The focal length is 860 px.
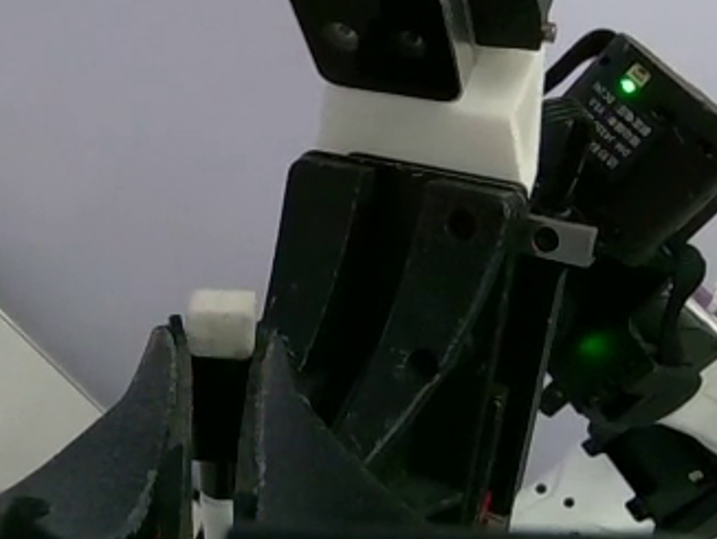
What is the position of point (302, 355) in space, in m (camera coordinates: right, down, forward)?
(-0.013, 0.020, 0.203)

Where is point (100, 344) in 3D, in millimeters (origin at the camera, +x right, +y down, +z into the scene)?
(-252, 73, 822)

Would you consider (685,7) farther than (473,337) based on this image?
Yes

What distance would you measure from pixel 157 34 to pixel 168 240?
18.8 cm

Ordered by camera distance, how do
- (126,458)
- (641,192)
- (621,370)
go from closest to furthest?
(126,458), (641,192), (621,370)

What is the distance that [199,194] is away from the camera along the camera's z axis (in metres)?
0.78

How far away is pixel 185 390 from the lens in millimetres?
114

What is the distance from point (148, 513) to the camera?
0.07 m

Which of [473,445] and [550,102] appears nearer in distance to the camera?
[473,445]

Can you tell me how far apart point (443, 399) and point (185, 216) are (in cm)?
60.4

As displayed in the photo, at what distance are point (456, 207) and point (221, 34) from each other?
58.7cm

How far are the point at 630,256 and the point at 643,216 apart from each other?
1.4cm

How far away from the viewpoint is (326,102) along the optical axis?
9.41 inches

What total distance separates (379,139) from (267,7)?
0.54m

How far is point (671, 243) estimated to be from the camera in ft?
1.01

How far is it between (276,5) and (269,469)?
2.265 ft

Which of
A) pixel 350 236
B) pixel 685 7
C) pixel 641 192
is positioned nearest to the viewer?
pixel 350 236

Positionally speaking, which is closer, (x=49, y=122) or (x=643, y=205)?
(x=643, y=205)

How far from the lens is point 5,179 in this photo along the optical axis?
773 mm

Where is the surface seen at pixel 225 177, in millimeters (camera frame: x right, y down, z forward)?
(-121, -84, 774)

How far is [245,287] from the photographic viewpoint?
80.5 cm

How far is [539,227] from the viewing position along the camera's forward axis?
0.21m

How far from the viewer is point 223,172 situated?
2.535 ft
